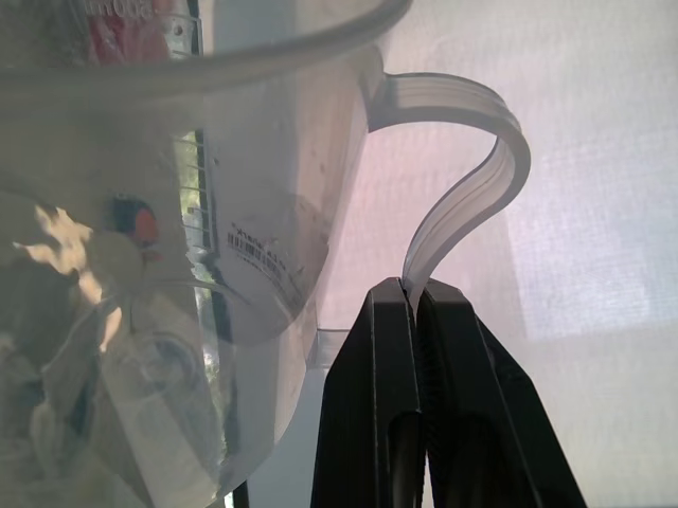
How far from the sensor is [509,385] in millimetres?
66

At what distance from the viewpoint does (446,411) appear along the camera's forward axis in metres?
0.06

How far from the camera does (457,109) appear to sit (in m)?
0.07

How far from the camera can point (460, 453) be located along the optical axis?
0.06m

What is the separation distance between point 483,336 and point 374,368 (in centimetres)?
2.1

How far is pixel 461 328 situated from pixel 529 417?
0.02m

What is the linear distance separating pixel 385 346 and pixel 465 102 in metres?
0.04

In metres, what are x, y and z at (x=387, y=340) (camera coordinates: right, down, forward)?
(0.009, 0.015, 0.071)

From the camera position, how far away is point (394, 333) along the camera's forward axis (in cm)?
7.2

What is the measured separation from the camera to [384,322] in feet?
0.24

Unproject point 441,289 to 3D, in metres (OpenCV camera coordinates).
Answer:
(0.021, 0.007, 0.082)

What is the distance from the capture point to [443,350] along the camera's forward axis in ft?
0.22

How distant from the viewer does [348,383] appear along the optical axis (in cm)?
6.6

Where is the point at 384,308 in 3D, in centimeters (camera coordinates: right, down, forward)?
(0.9, 1.0, 7.7)

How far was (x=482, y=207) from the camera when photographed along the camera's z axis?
3.20 inches
